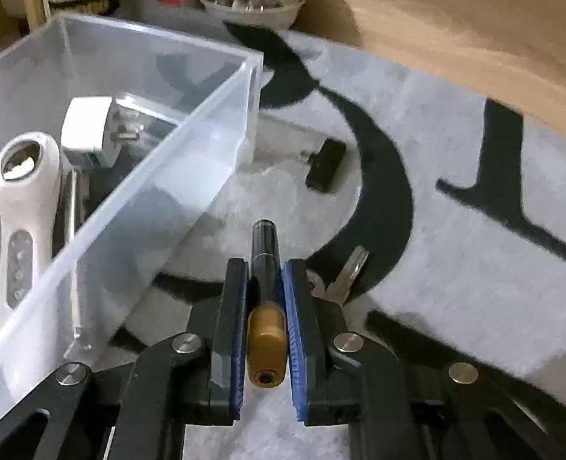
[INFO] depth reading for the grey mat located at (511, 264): 8.2 in.
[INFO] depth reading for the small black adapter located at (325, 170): 9.2 in.
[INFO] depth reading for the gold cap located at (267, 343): 3.8 in.
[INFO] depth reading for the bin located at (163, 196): 5.9 in.
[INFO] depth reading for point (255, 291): 4.5 in.
